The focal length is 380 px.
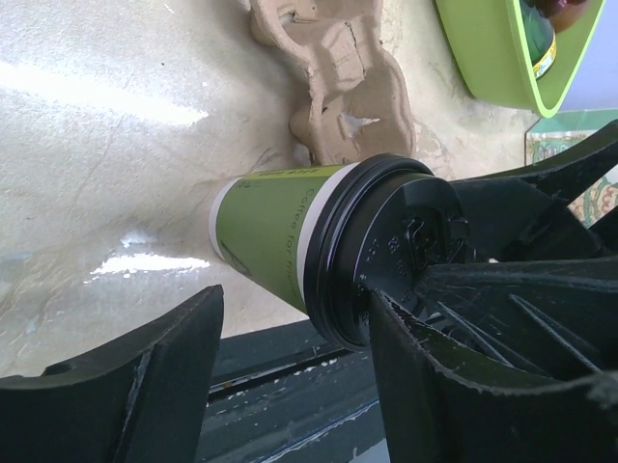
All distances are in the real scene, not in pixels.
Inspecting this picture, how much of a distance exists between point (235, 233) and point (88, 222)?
7.0 cm

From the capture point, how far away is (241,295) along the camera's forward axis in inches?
9.92

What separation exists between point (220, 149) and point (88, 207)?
0.079 m

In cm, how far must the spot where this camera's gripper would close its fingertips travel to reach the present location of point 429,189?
6.8

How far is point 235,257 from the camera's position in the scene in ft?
0.655

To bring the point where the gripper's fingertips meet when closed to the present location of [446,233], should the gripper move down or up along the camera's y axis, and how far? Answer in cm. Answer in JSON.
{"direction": "up", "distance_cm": 2.5}

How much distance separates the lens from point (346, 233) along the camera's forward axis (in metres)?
0.138

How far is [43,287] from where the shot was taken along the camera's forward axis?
17.2 centimetres

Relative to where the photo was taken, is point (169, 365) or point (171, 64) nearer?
point (169, 365)

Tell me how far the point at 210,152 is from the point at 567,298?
0.188 m

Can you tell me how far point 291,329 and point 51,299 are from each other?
16.2 centimetres

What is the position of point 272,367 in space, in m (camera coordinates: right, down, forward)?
(-0.032, 0.100, 0.283)

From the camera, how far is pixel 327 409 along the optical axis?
0.328 meters

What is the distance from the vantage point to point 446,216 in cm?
16.0

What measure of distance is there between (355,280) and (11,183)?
15.1 centimetres

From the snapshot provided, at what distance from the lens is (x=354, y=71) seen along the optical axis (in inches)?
9.00

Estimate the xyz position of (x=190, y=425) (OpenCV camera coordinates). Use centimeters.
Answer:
(-3.6, 5.5, 10.7)

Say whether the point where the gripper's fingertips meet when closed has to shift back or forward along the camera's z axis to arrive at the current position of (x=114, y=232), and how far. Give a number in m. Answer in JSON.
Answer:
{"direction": "forward", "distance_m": 0.042}

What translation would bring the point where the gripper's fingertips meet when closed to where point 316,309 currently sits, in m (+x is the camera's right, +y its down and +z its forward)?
(0.009, 0.004, -0.004)

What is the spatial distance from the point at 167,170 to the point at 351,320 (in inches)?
5.20

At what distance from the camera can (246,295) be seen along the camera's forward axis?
0.836ft

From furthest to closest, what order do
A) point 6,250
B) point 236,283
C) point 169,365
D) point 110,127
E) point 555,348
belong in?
point 236,283 > point 110,127 > point 6,250 > point 555,348 > point 169,365

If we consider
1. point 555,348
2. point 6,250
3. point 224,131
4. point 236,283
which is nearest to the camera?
point 555,348

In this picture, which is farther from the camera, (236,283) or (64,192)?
(236,283)

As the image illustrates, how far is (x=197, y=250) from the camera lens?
8.82 inches

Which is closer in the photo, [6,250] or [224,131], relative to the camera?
[6,250]

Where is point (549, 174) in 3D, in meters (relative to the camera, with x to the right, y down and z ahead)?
(0.126, -0.033, 0.200)
